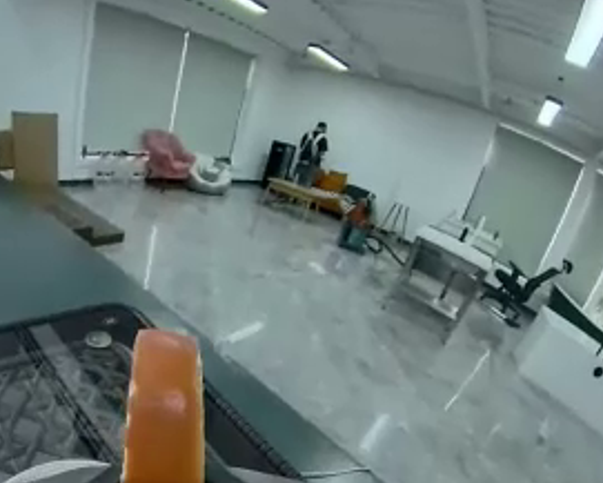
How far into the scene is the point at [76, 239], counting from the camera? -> ~1.91 m
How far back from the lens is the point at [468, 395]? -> ~2.50 m
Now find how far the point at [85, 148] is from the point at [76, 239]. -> ~2.91 m
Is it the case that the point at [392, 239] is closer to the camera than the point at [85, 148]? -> No
